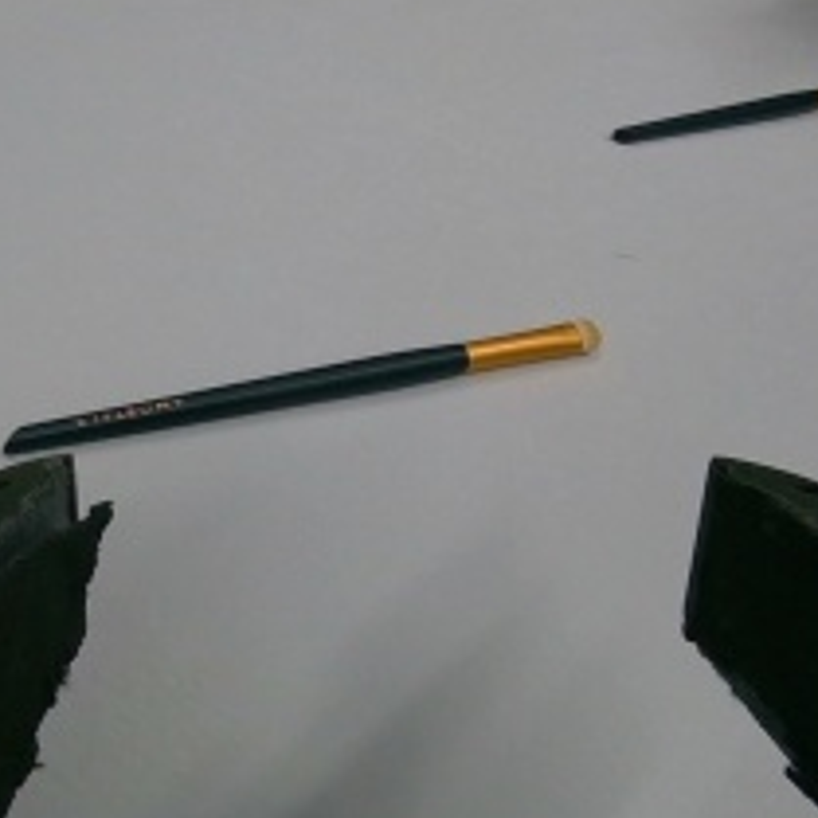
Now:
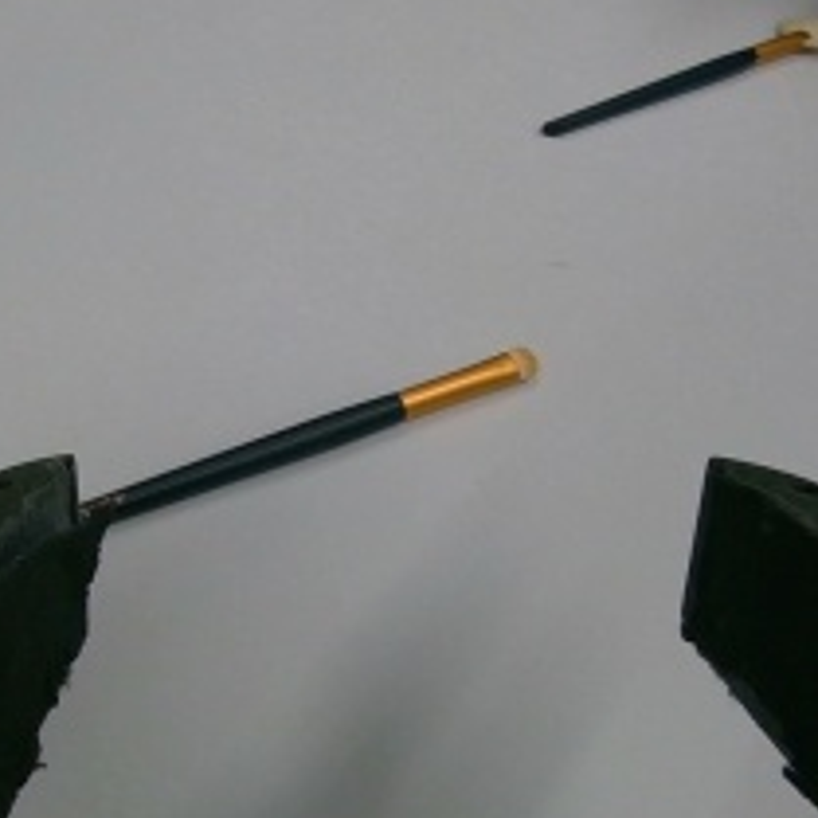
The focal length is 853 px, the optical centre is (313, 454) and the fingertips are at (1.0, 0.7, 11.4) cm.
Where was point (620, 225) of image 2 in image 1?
[686, 229]
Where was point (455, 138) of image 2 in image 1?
[527, 134]
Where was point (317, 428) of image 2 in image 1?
[374, 366]
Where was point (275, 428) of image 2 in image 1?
[327, 362]
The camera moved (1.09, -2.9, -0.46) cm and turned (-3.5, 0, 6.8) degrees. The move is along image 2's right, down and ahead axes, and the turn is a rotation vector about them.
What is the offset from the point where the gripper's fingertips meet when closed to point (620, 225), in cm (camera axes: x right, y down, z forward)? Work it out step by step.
In image 1: (686, 229)
Lens distortion: small
Corrected for the turn = (686, 229) rotated by (3.5, 0, -6.8) degrees = (660, 129)
Shift in y = 129 - 225 = -96 px
Pixels from centre = 129 - 454 = -325 px
Depth = (focal length * move down - pixels from centre * move ahead) / shift = (853 * (-2.9) - (-325) * (-0.46)) / (-96) = (-2473.7 - 149.5) / (-96) = -2623.2 / (-96) = 27.3 cm
Right of the camera = (x - centre x) * depth / focal length = (620 - 313) * 27.3 / 853 = 9.8 cm
Down from the camera = (y - centre y) * depth / focal length = (225 - 454) * 27.3 / 853 = -7.3 cm
Offset = (right, down, depth) - fingertips = (9.8, -7.3, 27.3) - (1.0, 0.7, 11.4) = (8.8, -8.0, 15.9) cm
Between the fingers? no
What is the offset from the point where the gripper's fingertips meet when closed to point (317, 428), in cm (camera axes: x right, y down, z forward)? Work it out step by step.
In image 1: (374, 366)
Lens distortion: small
Corrected for the turn = (374, 366) rotated by (3.5, 0, -6.8) degrees = (360, 306)
Shift in y = 306 - 428 = -122 px
Pixels from centre = 306 - 454 = -148 px
Depth = (focal length * move down - pixels from centre * move ahead) / shift = (853 * (-2.9) - (-148) * (-0.46)) / (-122) = (-2473.7 - 68.08) / (-122) = -2541.78 / (-122) = 20.8 cm
Right of the camera = (x - centre x) * depth / focal length = (317 - 313) * 20.8 / 853 = 0.1 cm
Down from the camera = (y - centre y) * depth / focal length = (428 - 454) * 20.8 / 853 = -0.6 cm
Offset = (right, down, depth) - fingertips = (0.1, -0.6, 20.8) - (1.0, 0.7, 11.4) = (-0.9, -1.3, 9.4) cm
Between the fingers? no
